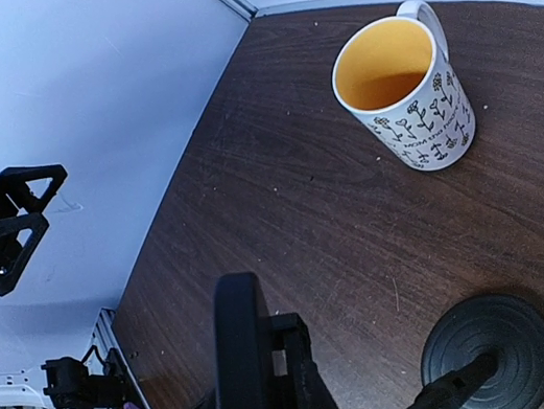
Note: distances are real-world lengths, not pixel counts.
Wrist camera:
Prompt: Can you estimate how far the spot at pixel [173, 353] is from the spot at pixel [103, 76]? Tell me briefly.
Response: ~48.7 centimetres

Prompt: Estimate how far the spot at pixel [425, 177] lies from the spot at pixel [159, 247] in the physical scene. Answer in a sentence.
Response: It's about 46.7 centimetres.

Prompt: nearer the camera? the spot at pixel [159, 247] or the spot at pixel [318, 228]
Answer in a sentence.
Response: The spot at pixel [318, 228] is in front.

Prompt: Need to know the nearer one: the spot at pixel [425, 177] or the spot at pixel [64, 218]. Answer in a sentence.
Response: Pretty sure it's the spot at pixel [425, 177].

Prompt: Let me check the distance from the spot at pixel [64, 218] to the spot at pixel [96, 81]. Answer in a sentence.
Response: They're about 26.7 centimetres apart.

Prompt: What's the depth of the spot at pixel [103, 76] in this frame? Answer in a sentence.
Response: It's 56.4 centimetres away.

